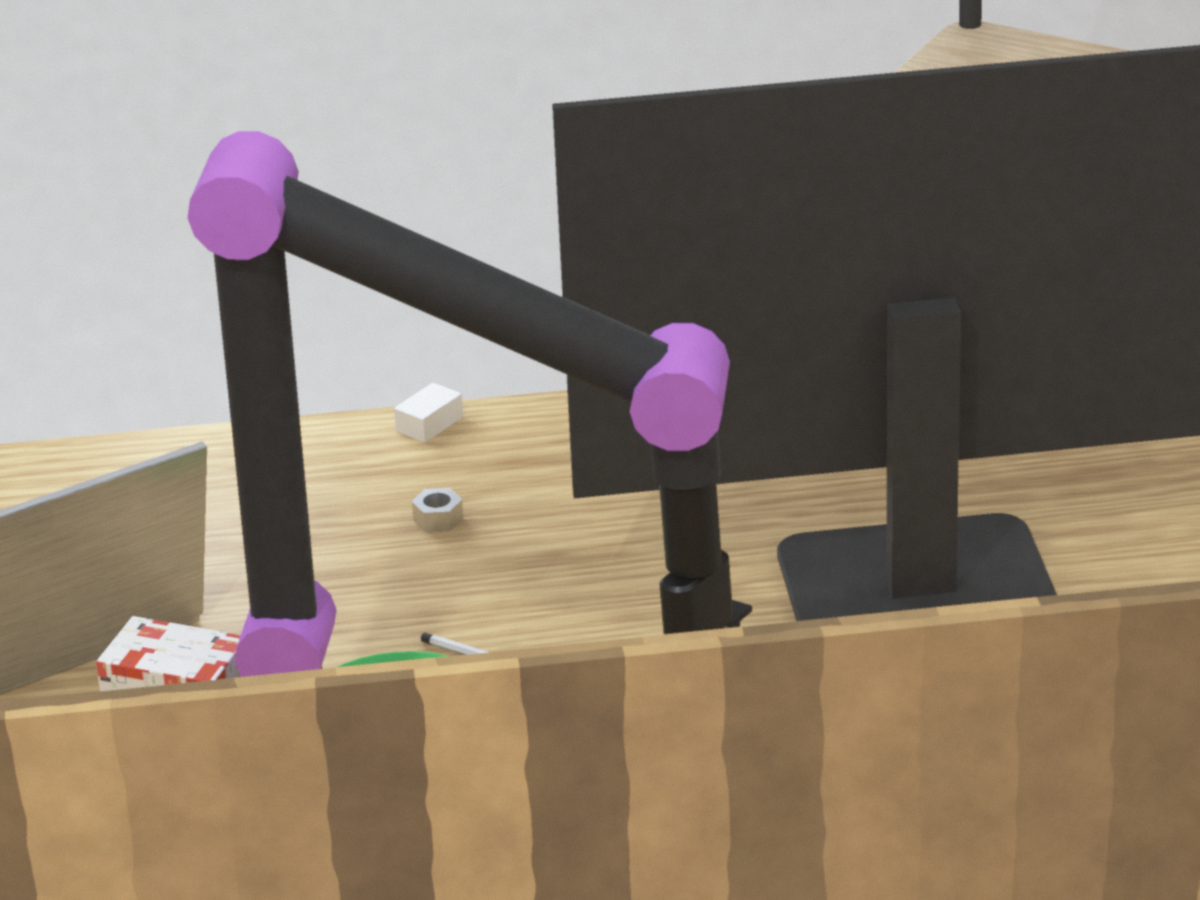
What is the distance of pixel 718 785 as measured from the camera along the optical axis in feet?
7.395

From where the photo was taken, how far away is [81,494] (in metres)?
2.729

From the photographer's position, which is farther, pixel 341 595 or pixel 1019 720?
pixel 341 595

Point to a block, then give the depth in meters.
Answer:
(428, 412), 3.143 meters

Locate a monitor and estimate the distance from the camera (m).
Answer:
(899,290), 2.762 m

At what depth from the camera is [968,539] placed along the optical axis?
2958 millimetres

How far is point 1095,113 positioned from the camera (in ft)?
8.859

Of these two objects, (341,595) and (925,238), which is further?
(341,595)

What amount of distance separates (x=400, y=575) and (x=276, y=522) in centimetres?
49.3

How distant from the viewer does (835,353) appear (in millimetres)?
2786

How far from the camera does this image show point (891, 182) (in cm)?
271.0

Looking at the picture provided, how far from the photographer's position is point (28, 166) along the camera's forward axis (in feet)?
16.447

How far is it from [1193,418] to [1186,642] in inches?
25.65

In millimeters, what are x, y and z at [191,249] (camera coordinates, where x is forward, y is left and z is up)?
(4776, 567, 278)

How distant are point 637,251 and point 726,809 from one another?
599mm

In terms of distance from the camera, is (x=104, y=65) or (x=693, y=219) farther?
(x=104, y=65)

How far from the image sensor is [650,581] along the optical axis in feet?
9.649

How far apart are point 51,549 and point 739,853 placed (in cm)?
73.2

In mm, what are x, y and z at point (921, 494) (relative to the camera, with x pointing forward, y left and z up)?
(2836, -265, -37)
